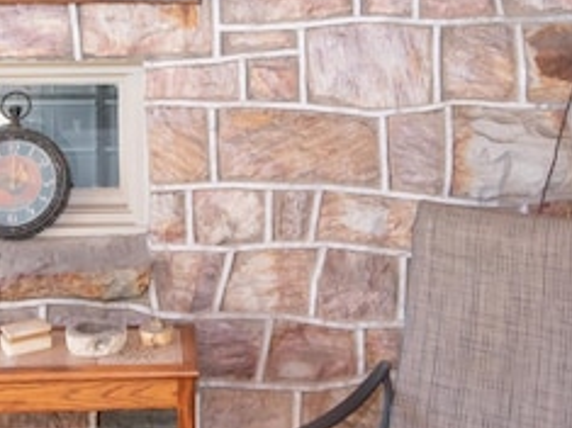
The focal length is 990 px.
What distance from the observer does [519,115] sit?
114 inches

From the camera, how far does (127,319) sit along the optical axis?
2771 mm

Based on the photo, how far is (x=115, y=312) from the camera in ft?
9.10

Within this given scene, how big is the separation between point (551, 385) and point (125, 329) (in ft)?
3.37

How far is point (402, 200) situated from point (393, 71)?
0.36 m

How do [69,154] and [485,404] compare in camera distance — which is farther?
[69,154]

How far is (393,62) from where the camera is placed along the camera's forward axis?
2820 millimetres

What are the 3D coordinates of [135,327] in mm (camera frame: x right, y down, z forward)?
(-415, 310, 2712)

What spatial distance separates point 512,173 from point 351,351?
67cm

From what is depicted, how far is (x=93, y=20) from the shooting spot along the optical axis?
2688 mm

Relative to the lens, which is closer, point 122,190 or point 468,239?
point 468,239

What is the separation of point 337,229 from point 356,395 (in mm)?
568

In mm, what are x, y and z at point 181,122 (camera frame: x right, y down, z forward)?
(-293, -255, 2756)

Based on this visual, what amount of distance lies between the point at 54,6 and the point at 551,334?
1.53 m

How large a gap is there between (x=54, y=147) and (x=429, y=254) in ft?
3.76

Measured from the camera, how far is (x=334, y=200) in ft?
9.31

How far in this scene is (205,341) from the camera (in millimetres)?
2820

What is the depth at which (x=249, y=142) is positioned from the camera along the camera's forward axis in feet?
9.13

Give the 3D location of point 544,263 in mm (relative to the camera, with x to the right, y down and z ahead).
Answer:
(603, 116, 2474)

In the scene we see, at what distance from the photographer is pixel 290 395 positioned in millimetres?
2871
